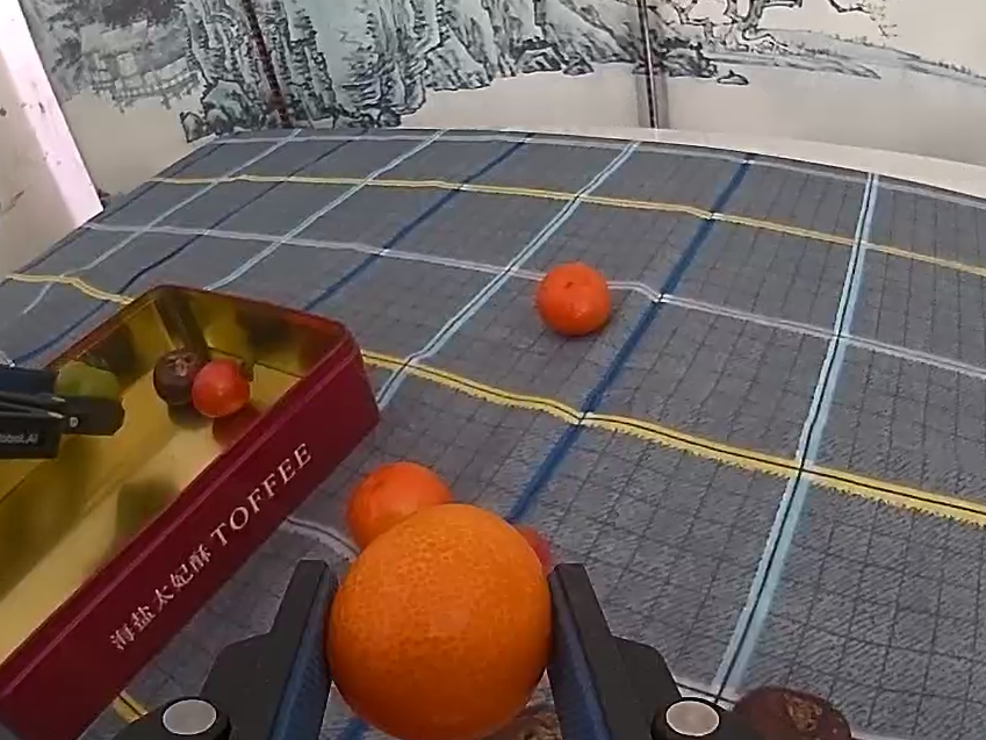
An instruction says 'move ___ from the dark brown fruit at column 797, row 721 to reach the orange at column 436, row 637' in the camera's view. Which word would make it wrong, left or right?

Right.

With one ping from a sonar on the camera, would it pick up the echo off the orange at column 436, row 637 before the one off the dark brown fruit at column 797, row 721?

Yes.

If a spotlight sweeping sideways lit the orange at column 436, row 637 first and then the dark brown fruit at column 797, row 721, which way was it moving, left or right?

Right.

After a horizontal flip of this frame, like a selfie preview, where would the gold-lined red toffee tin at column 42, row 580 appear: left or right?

Right.

